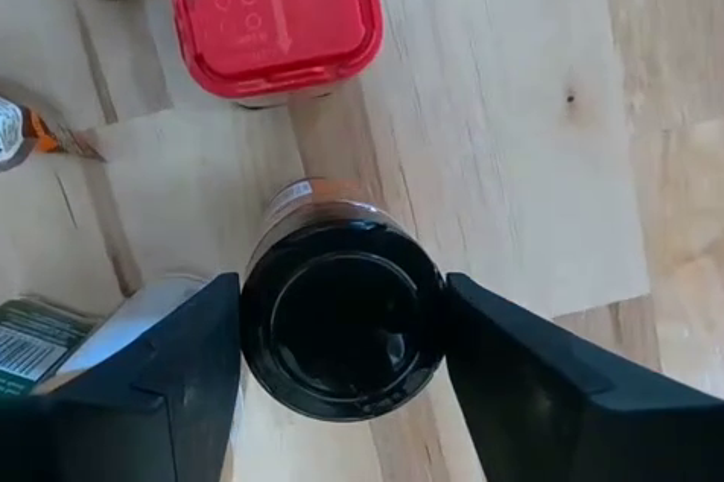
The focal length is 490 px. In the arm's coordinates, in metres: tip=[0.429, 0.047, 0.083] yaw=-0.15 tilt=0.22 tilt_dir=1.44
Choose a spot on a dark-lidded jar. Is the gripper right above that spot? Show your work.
Dark-lidded jar: pixel (341, 317)
Going straight down, the gripper lands at: (342, 294)
Offset right in the picture ≈ -0.001 m
Offset up in the picture ≈ 0.001 m
Picture right, in the arm's axes = (cos(yaw), sin(yaw)) = (cos(-0.15), sin(-0.15)) = (0.989, -0.149)
Picture up, in the arm's axes = (-sin(yaw), cos(yaw)) = (0.149, 0.989)
Move = offset right × picture right + offset up × picture up = -0.001 × (0.989, -0.149) + 0.001 × (0.149, 0.989) = (-0.001, 0.001) m
Goal = tip + move = (0.429, 0.047) + (-0.001, 0.001) = (0.428, 0.048) m
Length of the move = √((-0.001)² + 0.001²) = 0.001 m
Lined up (within 0.02 m)? 0.001 < 0.02, so yes
